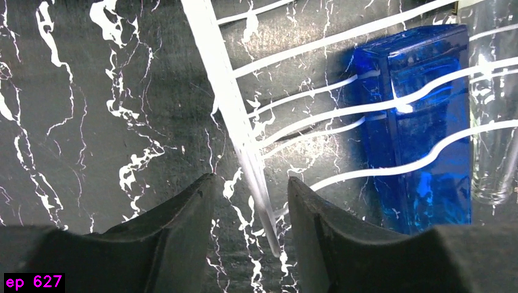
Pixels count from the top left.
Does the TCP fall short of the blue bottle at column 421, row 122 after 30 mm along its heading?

Yes.

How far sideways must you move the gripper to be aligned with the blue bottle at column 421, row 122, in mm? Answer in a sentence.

I need to move sideways to line up with the blue bottle at column 421, row 122, and the move is 128 mm to the right.

